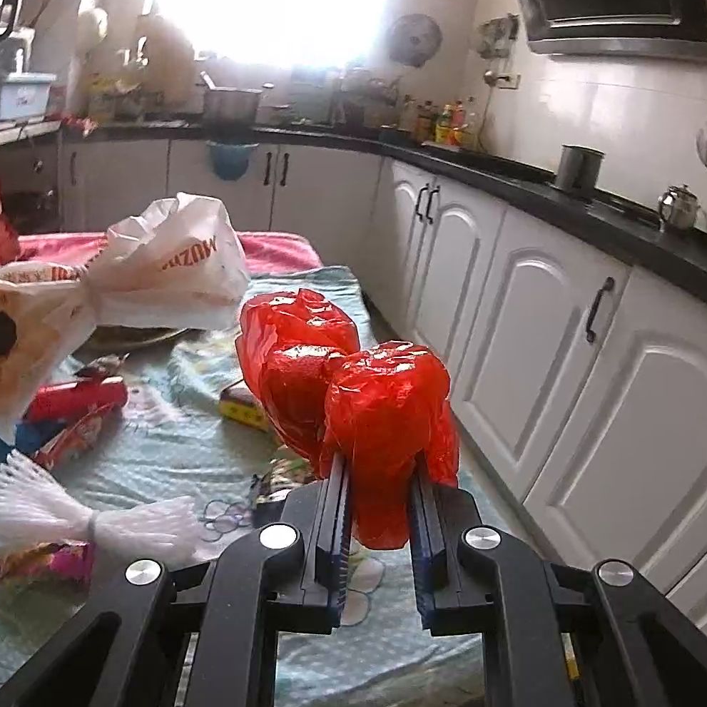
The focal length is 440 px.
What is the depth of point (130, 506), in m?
0.247
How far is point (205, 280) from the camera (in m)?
0.197
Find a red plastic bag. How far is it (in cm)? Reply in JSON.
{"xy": [388, 409], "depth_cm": 10.4}
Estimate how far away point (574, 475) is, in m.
0.785
